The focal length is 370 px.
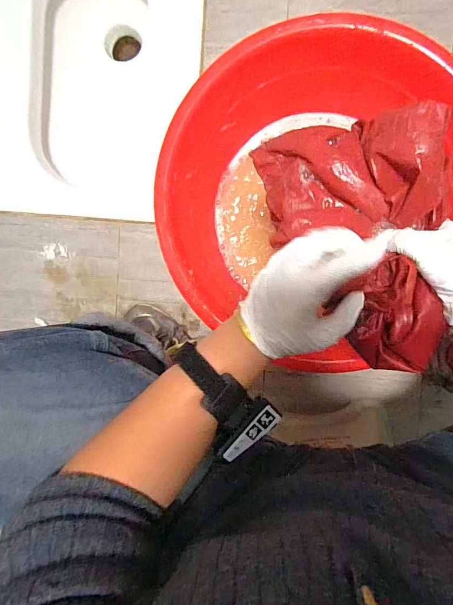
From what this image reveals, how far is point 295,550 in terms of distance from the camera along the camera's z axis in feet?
0.63

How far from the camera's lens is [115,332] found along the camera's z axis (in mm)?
507

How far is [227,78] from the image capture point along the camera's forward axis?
513 millimetres

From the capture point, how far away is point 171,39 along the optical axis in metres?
0.74

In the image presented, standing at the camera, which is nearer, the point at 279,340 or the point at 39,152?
the point at 279,340

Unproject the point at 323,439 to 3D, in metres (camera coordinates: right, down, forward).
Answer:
(0.154, 0.215, 0.569)

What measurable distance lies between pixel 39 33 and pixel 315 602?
941 mm

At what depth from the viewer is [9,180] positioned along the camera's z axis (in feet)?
2.47

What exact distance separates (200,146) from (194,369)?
0.37 meters

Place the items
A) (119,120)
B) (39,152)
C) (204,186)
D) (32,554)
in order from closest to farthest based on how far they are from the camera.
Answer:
(32,554) → (204,186) → (39,152) → (119,120)

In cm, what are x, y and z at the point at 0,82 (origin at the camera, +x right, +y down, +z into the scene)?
(-41.5, -40.7, 72.5)

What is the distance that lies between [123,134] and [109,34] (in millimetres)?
203

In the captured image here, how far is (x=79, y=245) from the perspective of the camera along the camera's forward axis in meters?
0.73

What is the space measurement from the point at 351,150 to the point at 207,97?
275mm

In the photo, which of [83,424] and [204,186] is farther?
[204,186]

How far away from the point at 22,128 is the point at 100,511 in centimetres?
72.3

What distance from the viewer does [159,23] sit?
72.7 centimetres

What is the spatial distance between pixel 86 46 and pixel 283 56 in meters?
0.52

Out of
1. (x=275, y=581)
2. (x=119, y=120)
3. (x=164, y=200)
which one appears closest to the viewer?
(x=275, y=581)

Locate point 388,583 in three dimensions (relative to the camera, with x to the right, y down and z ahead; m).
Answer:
(0.079, 0.136, 0.173)

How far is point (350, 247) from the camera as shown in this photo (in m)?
0.29

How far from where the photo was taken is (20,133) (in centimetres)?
73.1

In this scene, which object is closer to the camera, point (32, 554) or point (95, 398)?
point (32, 554)
